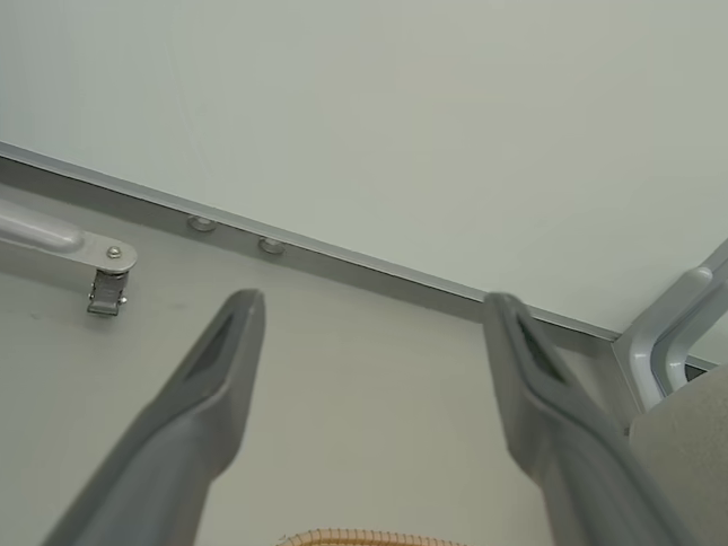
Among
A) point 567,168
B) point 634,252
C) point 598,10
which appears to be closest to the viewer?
point 598,10

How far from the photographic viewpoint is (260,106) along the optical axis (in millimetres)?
601

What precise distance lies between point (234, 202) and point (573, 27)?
16.68 inches

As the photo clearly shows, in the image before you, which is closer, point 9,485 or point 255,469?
point 9,485

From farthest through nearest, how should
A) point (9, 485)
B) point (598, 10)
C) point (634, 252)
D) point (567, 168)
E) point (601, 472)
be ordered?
point (634, 252) > point (567, 168) > point (598, 10) > point (9, 485) > point (601, 472)

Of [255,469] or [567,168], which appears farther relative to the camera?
[567,168]

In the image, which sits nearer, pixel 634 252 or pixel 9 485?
pixel 9 485

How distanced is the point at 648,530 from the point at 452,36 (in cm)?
56.0

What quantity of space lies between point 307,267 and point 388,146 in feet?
0.79

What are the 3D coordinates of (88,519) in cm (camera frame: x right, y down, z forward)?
(-3.1, 2.8, 6.1)

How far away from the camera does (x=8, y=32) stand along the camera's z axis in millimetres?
542

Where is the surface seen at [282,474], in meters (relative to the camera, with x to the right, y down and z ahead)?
(-0.084, 0.209, 0.567)

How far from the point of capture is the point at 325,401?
651mm

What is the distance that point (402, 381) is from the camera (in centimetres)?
71.7

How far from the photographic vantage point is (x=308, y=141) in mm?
630

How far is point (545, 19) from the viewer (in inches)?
21.26

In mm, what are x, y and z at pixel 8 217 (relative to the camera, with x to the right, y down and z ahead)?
(-356, -56, 543)

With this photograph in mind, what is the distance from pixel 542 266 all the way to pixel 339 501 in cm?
41.1

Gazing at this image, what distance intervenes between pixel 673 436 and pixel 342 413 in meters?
0.36

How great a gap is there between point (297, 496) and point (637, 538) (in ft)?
1.78

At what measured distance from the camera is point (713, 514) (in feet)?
1.64

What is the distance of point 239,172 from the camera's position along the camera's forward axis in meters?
0.66

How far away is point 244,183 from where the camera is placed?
668mm
